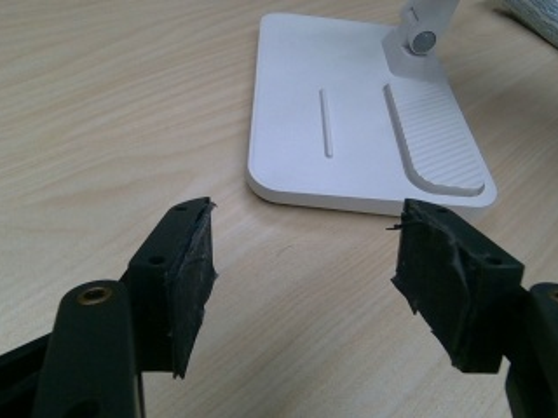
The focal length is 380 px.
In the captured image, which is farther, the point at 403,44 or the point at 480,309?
the point at 403,44

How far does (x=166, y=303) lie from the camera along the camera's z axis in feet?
0.222

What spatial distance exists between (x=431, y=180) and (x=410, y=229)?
10.1 cm

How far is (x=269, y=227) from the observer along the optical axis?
0.170 meters

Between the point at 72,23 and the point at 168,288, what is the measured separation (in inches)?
9.94

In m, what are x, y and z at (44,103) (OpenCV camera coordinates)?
(-0.123, -0.055, 0.195)

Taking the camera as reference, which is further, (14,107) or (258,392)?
(14,107)

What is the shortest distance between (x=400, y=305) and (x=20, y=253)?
0.501ft

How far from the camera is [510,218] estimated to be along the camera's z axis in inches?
7.86

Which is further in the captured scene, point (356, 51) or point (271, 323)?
point (356, 51)

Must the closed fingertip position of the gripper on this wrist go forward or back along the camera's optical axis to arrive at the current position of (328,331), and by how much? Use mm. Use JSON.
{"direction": "forward", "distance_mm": 32}

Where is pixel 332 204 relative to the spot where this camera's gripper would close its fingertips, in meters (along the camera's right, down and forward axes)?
(0.016, -0.009, 0.067)

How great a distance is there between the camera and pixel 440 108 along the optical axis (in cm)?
22.8

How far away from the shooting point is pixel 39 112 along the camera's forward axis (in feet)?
0.625

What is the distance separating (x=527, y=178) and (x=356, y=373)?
0.165 meters

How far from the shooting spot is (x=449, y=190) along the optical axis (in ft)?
0.614

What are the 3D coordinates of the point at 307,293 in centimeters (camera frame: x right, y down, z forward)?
(1.2, 3.4, 15.3)

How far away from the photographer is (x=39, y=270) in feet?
0.461

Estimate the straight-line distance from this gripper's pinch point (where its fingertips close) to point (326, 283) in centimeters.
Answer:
5.3

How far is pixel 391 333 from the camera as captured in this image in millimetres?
149

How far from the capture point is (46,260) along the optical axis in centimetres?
14.4

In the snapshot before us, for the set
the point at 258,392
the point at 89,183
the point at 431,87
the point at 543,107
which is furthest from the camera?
the point at 543,107

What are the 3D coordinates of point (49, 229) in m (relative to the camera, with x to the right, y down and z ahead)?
(-0.094, 0.008, 0.152)

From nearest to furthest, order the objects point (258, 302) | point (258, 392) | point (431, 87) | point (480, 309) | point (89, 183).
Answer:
point (480, 309), point (258, 392), point (258, 302), point (89, 183), point (431, 87)

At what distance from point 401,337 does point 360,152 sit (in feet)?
0.306

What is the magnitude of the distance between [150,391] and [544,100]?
0.324 m

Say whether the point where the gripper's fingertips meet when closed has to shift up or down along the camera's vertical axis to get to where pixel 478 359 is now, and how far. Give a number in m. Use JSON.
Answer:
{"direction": "down", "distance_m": 0.024}
